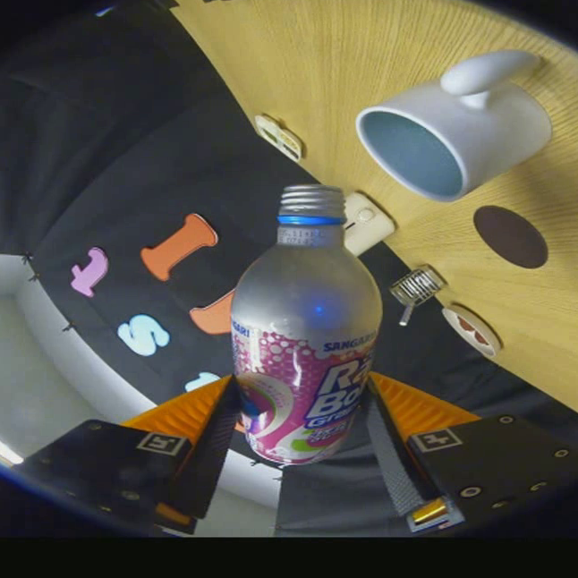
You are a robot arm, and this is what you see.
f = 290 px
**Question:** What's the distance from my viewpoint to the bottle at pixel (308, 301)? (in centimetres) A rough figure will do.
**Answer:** Close to 10 cm.

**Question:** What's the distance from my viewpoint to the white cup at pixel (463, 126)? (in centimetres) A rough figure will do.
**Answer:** Close to 7 cm.

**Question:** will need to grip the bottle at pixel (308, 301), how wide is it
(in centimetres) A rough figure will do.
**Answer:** Best guess: 6 cm.

